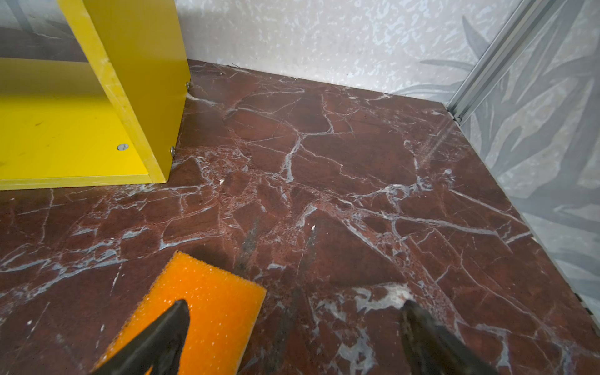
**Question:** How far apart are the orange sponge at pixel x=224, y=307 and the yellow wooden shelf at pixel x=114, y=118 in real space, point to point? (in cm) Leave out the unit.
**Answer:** 22.8

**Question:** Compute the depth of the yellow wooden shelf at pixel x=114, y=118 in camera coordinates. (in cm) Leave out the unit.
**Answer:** 23.0

